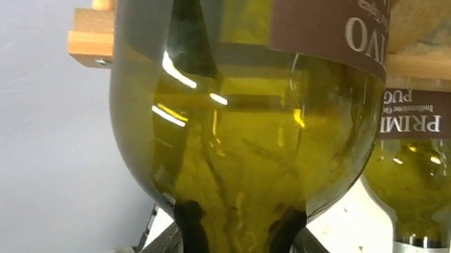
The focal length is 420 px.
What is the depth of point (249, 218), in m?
0.108
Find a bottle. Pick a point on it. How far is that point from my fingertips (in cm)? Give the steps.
Where the fingertips would meet: at (240, 228), depth ≈ 14.9 cm
Bottle: at (248, 68), depth ≈ 9.7 cm
Forward = object depth - fingertip depth = 9.7 - 14.9 = -5.2 cm
Right of the fingertips ≈ 0.4 cm
Down from the fingertips ≈ -4.4 cm
Distance = sqrt(forward^2 + right^2 + down^2) = sqrt((-5.2)^2 + 0.4^2 + (-4.4)^2) = 6.8 cm
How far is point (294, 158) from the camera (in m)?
0.103
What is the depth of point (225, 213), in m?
0.107
